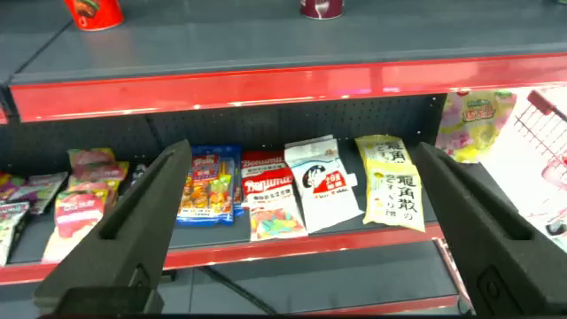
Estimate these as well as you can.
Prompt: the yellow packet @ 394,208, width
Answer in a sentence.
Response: Edge to edge, the yellow packet @ 394,208 spans 12.5 cm.

